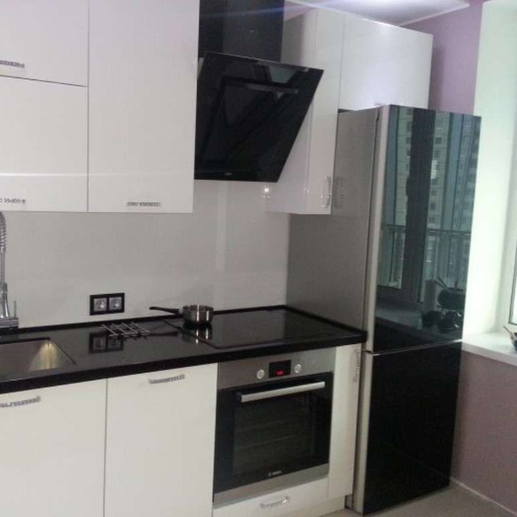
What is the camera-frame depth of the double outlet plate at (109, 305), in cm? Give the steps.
Edge pixels: (89, 305), (124, 302)
True span across the line of sight: about 16.2 cm
Span in the image = sqrt((124 - 89)^2 + (305 - 302)^2) = 35 px
Focal length: about 550 px
Distance from the camera = focal length * true span / span in the image = 550 * 16.2 / 35 = 254.6 cm
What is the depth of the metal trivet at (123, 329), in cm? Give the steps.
Edge pixels: (104, 330), (149, 330)
True span across the line of sight: about 19.1 cm
Span in the image = 149 - 104 = 45 px
Distance from the camera = focal length * true span / span in the image = 550 * 19.1 / 45 = 233.4 cm
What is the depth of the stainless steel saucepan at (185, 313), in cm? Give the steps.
Edge pixels: (149, 309), (213, 309)
True span across the line of sight: about 29.2 cm
Span in the image = 213 - 149 = 64 px
Distance from the camera = focal length * true span / span in the image = 550 * 29.2 / 64 = 250.9 cm
